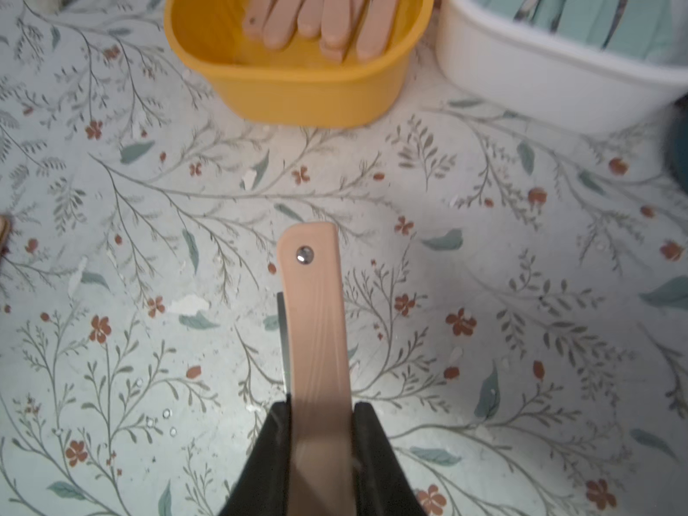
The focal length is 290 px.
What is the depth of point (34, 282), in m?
0.237
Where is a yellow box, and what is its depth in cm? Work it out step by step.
Location: (286, 87)
Endpoints: (184, 63), (408, 63)
Apparent span = 408 - 184 = 224 px
True span ≈ 13.4 cm
Distance = focal length * true span / apparent span = 290 * 13.4 / 224 = 17.3 cm
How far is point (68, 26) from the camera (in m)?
0.294
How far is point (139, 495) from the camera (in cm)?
19.1
